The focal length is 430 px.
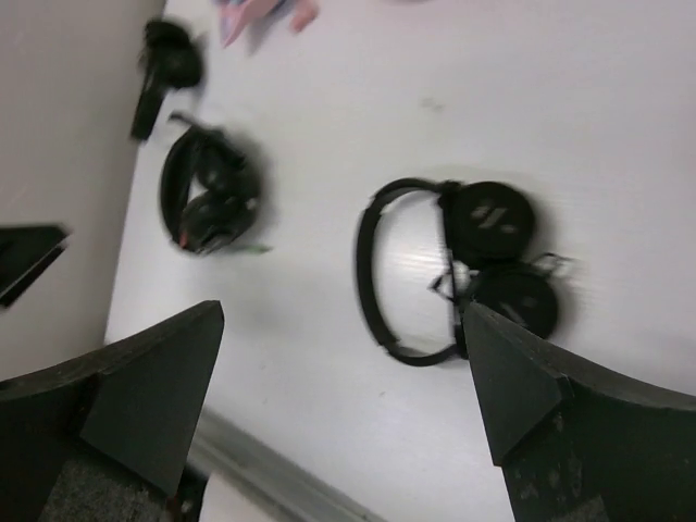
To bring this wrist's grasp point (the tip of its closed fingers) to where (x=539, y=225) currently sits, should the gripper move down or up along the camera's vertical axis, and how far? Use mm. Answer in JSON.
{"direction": "up", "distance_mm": 44}

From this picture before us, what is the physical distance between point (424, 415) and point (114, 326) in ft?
1.882

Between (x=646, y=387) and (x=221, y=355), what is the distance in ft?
1.722

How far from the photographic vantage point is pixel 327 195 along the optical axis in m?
0.464

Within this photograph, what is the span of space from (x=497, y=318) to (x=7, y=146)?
2.570 ft

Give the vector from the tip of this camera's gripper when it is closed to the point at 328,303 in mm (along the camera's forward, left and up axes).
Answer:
(300, 24, -29)

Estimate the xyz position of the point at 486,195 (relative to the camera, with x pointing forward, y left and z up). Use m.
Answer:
(0.323, -0.098, 0.047)

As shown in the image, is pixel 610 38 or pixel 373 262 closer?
pixel 610 38

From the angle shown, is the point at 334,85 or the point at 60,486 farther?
the point at 334,85

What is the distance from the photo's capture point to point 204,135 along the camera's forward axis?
505 mm

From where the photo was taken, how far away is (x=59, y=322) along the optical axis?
72.1cm

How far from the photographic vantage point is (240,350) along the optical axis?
0.521 metres

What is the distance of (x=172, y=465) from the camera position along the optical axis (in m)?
0.111

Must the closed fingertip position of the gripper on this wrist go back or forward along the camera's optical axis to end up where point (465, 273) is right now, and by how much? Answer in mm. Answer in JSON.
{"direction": "forward", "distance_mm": 182}

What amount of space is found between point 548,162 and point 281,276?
303mm

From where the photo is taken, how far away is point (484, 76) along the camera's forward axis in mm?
373

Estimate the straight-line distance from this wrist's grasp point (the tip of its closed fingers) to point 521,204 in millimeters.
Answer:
219

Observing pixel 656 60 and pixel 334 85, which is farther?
pixel 334 85

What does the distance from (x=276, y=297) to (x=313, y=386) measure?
11.1 centimetres

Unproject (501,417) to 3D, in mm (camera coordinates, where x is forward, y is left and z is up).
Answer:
(111, -38, -42)

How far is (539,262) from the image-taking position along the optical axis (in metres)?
0.330

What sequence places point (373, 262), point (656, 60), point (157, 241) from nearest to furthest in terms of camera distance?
point (656, 60) < point (373, 262) < point (157, 241)

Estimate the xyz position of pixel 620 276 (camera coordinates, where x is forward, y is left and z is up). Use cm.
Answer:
(29.9, -18.6, -1.3)

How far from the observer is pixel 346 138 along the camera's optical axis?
0.457 metres

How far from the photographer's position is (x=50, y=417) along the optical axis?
0.067 metres

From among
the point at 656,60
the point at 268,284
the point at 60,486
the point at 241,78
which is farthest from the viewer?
the point at 241,78
